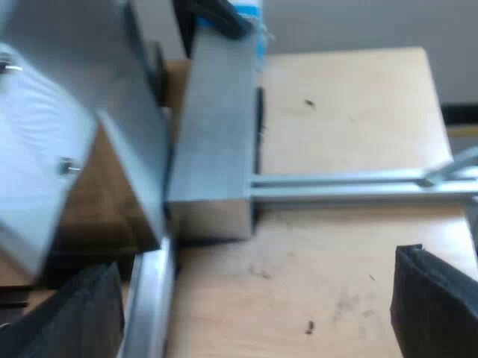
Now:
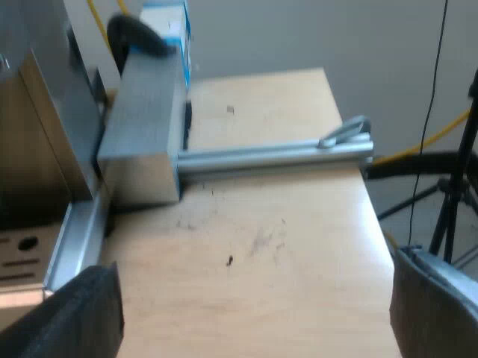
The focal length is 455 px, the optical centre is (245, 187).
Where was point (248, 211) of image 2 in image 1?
[330, 259]
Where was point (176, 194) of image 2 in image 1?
[249, 231]
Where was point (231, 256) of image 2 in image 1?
[311, 321]
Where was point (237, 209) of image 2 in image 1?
[318, 255]
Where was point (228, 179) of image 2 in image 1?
[307, 209]
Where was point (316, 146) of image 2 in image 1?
[417, 182]
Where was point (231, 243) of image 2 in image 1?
[311, 303]
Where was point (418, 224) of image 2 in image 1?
out of view
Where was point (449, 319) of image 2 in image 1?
on the gripper
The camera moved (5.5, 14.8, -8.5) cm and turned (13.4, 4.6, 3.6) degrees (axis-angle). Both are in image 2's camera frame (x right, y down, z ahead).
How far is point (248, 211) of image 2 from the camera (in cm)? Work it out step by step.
Match in image 1: (330, 259)
Lens distortion: small
Corrected for the turn = (330, 259) rotated by (-13.4, -4.6, -3.6) degrees = (305, 368)
Disparity in y = 368 - 211 = 157 px
Pixels from centre = 368 - 187 = 181 px
Depth = (focal length × move down - pixels from centre × move ahead) / disparity = (455 × 14.8 - 181 × (-8.5)) / 157 = (6734 - (-1538.5)) / 157 = 8272.5 / 157 = 52.7 cm
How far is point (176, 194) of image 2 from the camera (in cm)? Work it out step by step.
Match in image 1: (249, 231)
Lens distortion: small
Corrected for the turn = (249, 231) rotated by (-13.4, -4.6, -3.6) degrees = (218, 344)
Disparity in y = 344 - 194 = 150 px
Pixels from centre = 344 - 187 = 157 px
Depth = (focal length × move down - pixels from centre × move ahead) / disparity = (455 × 14.8 - 157 × (-8.5)) / 150 = (6734 - (-1334.5)) / 150 = 8068.5 / 150 = 53.8 cm
